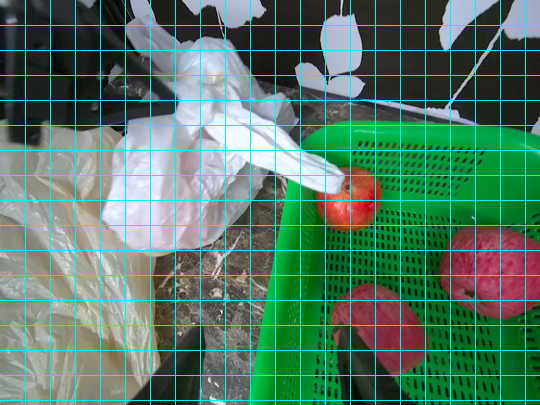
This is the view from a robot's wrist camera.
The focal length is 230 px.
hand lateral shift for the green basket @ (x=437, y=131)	17 cm to the right
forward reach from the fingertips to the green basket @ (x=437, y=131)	18 cm
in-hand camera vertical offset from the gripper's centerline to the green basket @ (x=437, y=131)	5 cm up
